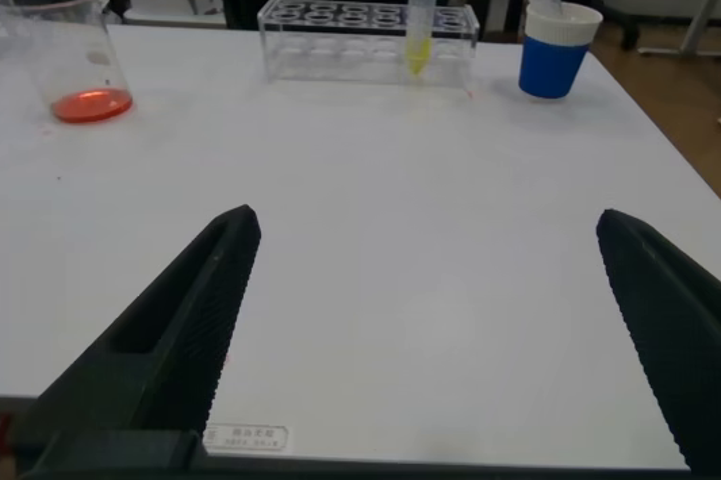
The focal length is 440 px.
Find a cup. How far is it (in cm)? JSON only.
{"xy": [559, 35], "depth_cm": 44.6}
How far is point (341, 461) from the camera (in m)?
0.209
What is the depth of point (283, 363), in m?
0.246
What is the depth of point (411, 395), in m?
0.235
